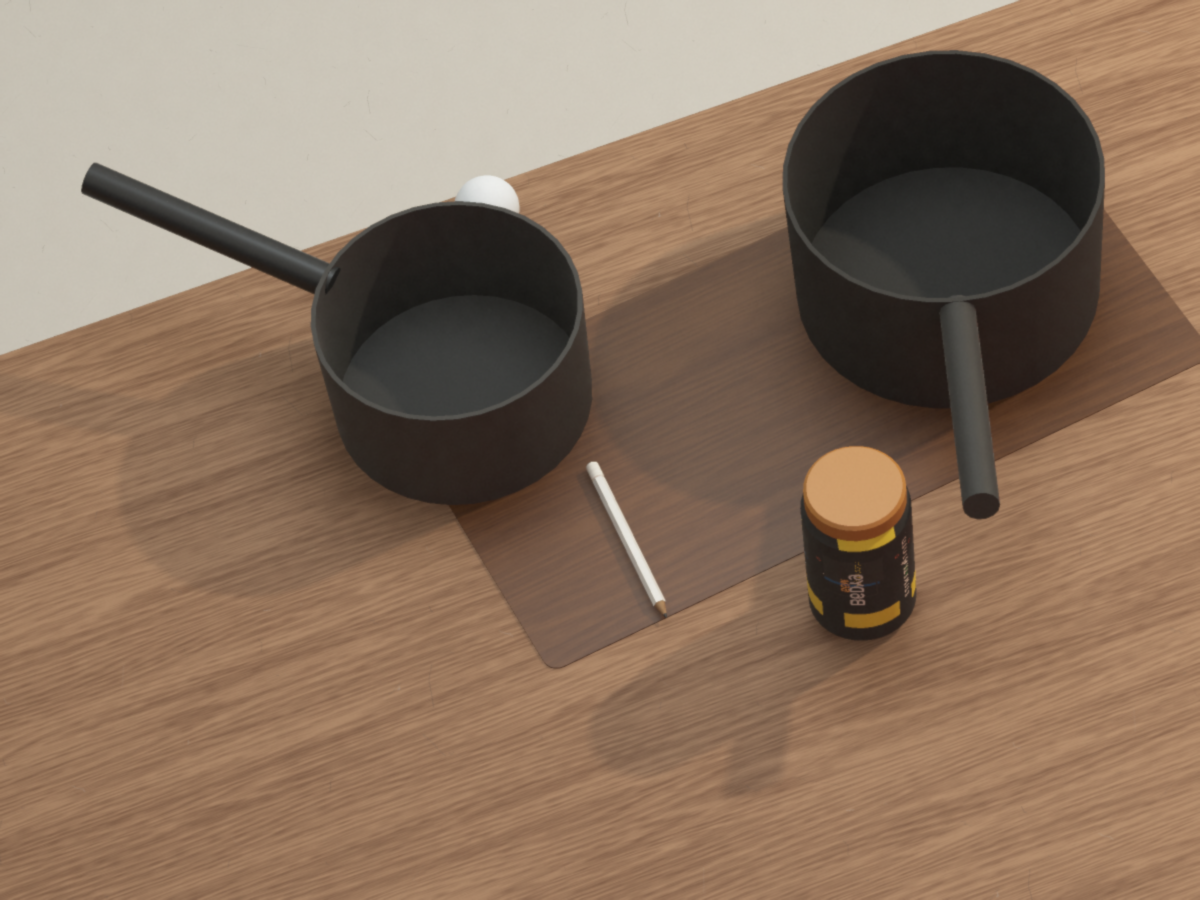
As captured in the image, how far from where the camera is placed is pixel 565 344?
2850 millimetres

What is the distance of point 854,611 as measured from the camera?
8.773 ft

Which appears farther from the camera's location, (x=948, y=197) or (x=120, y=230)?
(x=120, y=230)

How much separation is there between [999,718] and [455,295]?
473mm

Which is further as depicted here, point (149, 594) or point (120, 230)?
point (120, 230)

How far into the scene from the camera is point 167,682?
8.970 ft

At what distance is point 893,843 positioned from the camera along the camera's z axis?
8.607 feet

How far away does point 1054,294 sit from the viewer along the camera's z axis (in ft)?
8.984

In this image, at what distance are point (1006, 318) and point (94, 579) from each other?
59.0 cm

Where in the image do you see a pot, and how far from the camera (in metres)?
(425,337), 2.863 metres

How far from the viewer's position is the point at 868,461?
263.3 cm

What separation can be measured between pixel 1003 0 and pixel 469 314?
120.1 centimetres

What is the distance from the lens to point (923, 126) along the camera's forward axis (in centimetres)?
287.2

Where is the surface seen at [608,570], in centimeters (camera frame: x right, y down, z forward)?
(0.5, 7.4, 275.2)

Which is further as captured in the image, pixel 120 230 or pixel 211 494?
pixel 120 230

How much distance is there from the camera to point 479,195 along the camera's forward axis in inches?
113.35

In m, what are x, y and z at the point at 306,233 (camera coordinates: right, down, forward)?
(-0.254, -0.188, 3.861)

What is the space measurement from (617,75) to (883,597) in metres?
1.344
